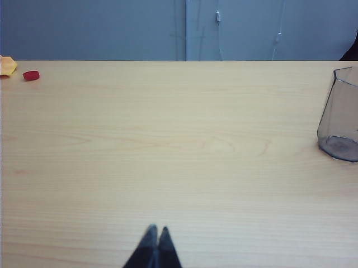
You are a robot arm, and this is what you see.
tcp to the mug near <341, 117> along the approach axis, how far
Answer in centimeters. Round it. 22
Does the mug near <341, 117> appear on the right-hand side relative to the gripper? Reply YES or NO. YES.
